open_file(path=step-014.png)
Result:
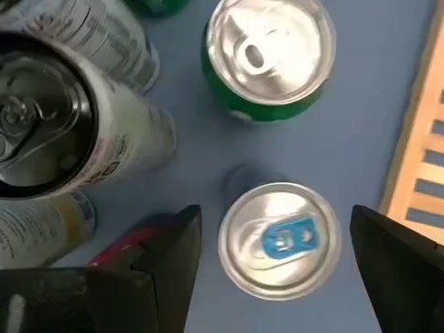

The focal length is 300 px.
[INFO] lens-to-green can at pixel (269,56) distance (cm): 12
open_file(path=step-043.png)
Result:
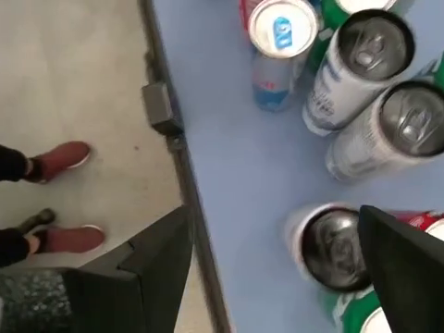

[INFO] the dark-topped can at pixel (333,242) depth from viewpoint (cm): 17
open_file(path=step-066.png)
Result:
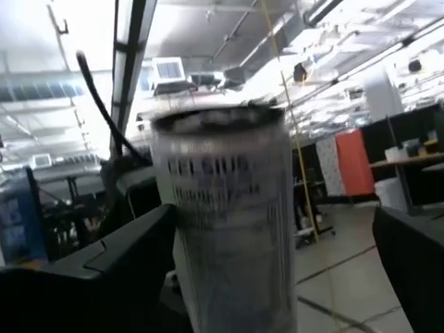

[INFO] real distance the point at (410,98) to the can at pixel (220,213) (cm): 487
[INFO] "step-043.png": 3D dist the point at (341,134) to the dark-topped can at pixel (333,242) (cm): 13
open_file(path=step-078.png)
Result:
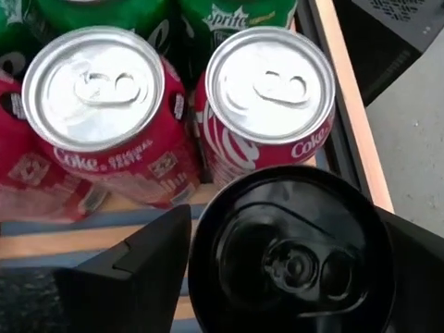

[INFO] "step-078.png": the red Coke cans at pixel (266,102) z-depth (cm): 12
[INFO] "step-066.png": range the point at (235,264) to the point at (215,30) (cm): 358
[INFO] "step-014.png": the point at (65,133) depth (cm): 10
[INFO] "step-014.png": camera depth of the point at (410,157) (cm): 24
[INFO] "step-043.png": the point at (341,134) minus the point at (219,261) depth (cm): -5
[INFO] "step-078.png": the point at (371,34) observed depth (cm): 63
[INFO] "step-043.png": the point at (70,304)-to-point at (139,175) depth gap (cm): 98
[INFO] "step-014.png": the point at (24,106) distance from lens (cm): 10
